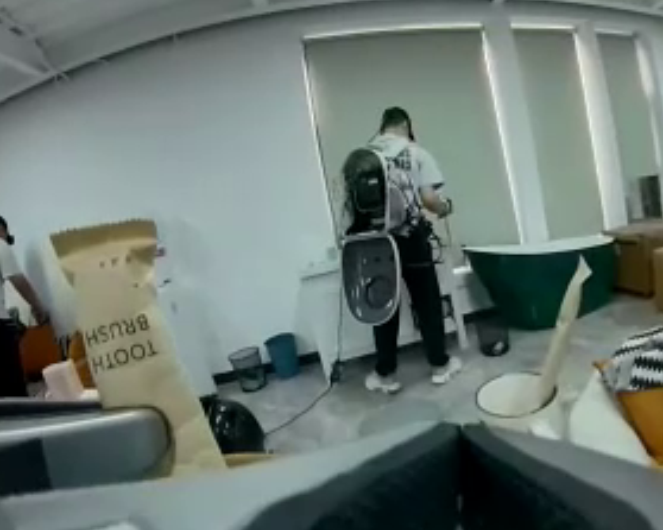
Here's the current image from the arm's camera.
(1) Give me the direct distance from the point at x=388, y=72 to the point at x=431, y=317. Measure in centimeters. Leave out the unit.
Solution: 206.1
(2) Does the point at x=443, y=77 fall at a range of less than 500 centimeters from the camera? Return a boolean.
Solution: true
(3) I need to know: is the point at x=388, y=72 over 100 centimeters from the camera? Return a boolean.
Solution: true
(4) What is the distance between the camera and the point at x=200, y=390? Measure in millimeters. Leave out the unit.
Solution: 2704
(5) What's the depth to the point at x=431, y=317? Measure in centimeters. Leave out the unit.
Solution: 204.4
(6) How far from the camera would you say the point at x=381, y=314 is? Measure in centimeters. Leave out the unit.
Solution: 179.5
